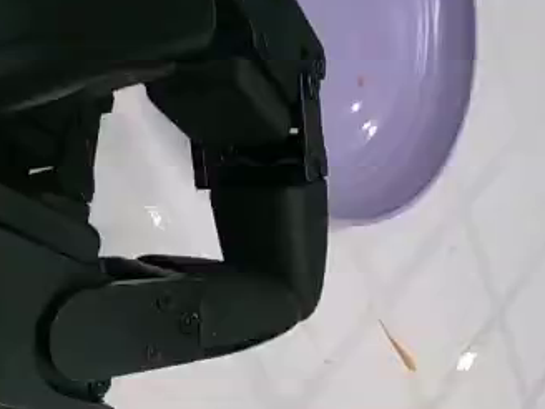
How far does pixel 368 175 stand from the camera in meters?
0.342

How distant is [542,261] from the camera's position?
0.503 m

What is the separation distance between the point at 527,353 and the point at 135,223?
1.147 ft

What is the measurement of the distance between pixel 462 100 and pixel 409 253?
0.092 metres

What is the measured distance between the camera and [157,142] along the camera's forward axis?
0.892ft

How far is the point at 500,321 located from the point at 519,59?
18.4 centimetres

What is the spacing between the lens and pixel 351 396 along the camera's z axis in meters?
0.361

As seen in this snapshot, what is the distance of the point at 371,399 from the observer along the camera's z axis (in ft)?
1.225

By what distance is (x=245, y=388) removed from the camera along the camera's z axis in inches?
12.22

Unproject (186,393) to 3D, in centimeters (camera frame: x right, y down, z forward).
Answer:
(-3.8, 8.4, 28.6)

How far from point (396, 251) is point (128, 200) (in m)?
0.179

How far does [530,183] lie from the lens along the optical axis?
19.21 inches

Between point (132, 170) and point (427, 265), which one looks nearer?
point (132, 170)

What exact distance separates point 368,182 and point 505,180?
0.168 meters

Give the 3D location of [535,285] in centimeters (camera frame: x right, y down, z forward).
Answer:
(19.5, 6.0, 49.8)

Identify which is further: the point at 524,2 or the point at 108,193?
the point at 524,2

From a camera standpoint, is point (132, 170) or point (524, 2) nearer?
point (132, 170)

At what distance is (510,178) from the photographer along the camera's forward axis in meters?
0.469

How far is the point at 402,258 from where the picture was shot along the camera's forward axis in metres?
0.388

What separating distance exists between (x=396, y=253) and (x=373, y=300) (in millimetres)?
32

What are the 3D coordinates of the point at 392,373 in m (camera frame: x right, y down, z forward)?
(0.070, 0.099, 0.386)
